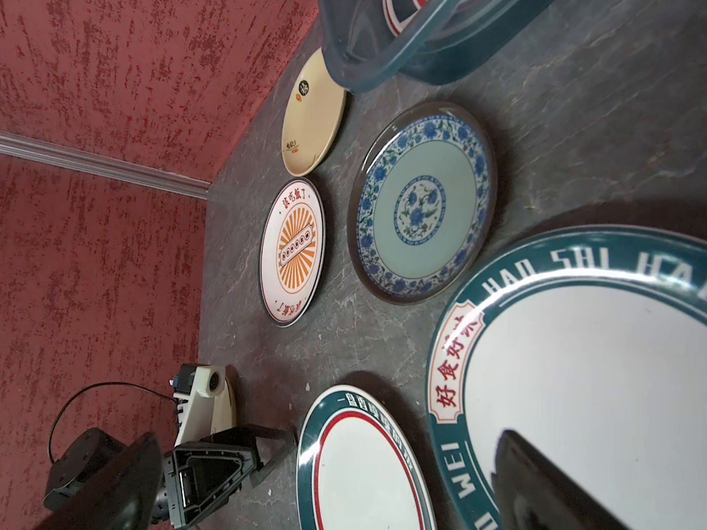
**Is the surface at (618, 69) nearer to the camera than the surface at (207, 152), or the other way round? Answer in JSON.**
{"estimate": "surface at (618, 69)"}

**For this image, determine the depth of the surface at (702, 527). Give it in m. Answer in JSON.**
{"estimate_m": 0.148}

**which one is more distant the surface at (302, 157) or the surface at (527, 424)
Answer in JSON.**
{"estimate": "surface at (302, 157)"}

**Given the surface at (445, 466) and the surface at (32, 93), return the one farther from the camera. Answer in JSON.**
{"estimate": "surface at (32, 93)"}

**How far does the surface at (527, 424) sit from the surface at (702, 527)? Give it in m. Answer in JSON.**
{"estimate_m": 0.068}

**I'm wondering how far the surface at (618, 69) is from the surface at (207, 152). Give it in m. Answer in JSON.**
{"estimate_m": 0.818}

